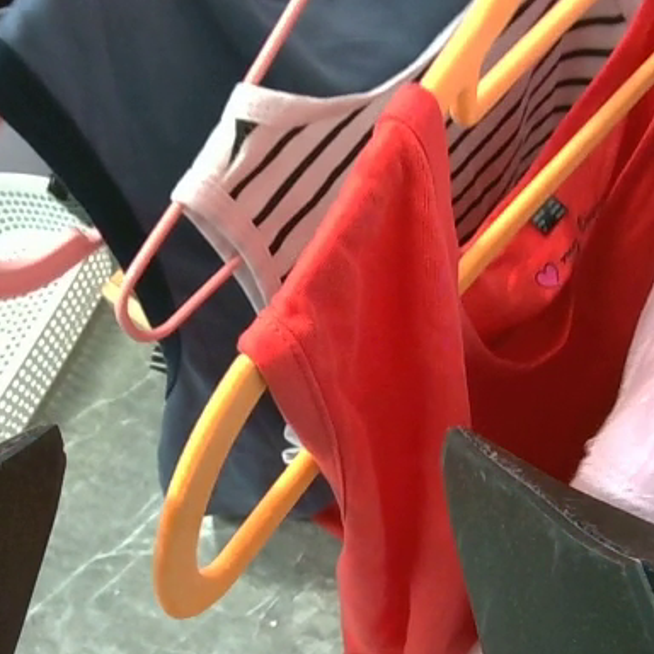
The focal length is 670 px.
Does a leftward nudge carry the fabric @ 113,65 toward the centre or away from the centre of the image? away from the centre
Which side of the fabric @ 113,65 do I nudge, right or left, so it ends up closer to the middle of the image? left
